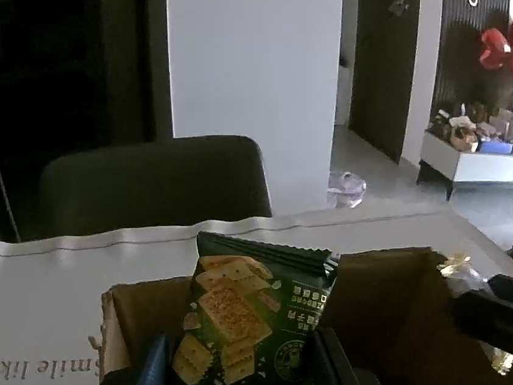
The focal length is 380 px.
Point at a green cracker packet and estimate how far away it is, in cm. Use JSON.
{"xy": [259, 297], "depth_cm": 11.7}
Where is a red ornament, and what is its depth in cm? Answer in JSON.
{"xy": [502, 50], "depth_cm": 180.6}
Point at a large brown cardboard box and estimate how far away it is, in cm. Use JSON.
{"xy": [387, 308], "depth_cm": 27.8}
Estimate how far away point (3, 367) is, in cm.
33.3
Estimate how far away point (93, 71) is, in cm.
121.6
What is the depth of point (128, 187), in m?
0.564
